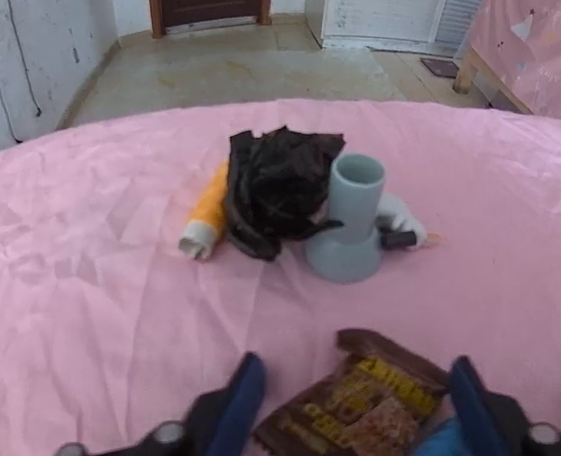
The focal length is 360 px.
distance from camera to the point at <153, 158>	19.9cm
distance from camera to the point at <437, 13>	199.3cm
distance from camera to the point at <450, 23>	205.0cm
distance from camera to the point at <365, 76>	191.2cm
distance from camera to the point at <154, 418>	11.0cm
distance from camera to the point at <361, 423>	9.4cm
